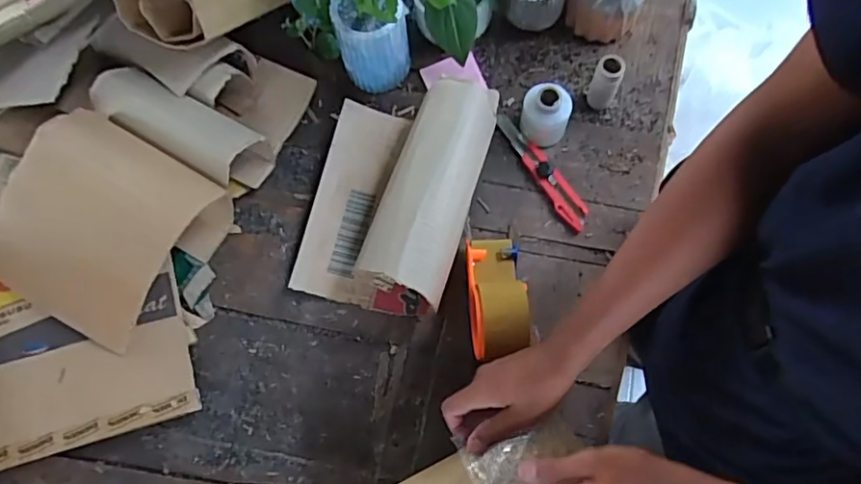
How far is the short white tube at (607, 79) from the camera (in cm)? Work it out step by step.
Edge pixels: (618, 55), (593, 110)
Physical size parallel to the image plane: about 7.9 cm
Apparent size = sqrt((618 - 593)^2 + (110 - 55)^2) = 60 px
Focal length: about 560 px
Depth = focal length * physical size / apparent size = 560 * 7.9 / 60 = 73.7 cm
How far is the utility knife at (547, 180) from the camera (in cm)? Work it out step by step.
Edge pixels: (496, 119), (584, 226)
Physical size parallel to the image plane: about 17.9 cm
Apparent size = sqrt((584 - 496)^2 + (226 - 119)^2) = 139 px
Depth = focal length * physical size / apparent size = 560 * 17.9 / 139 = 72.1 cm
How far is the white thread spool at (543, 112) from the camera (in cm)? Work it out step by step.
Edge pixels: (546, 82), (546, 149)
Physical size parallel to the image plane: about 8.5 cm
Apparent size = 149 - 82 = 67 px
Depth = focal length * physical size / apparent size = 560 * 8.5 / 67 = 71.0 cm
